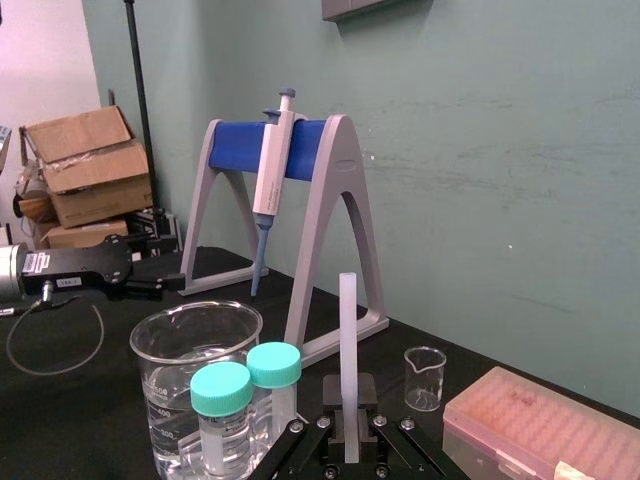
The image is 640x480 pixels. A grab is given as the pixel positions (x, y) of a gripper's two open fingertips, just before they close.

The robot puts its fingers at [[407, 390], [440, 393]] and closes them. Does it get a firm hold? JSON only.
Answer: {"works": false, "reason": "too_narrow"}

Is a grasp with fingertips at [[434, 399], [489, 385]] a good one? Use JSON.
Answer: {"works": false, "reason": "finger_hits_object"}

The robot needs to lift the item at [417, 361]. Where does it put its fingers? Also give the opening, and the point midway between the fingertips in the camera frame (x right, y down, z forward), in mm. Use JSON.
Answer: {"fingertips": [[391, 379], [454, 389]], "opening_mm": 60, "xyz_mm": [96, 134, 380]}

